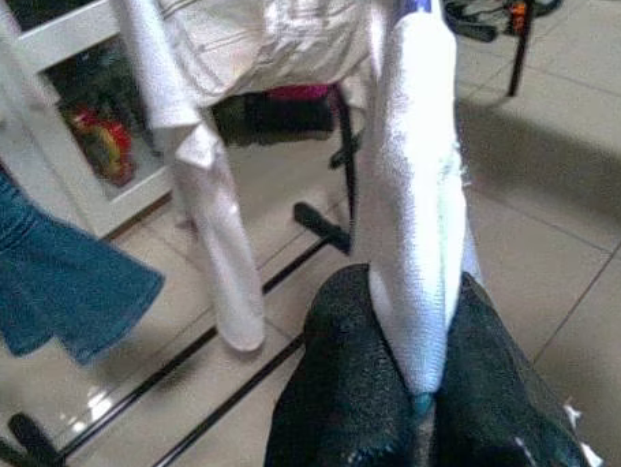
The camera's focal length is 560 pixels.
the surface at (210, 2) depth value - 704 millimeters
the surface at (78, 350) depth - 472 millimeters
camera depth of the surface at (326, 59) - 728 millimeters
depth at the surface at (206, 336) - 1033 millimeters
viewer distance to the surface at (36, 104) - 951 millimeters
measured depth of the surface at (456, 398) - 60 millimeters
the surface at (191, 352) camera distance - 1015 millimeters
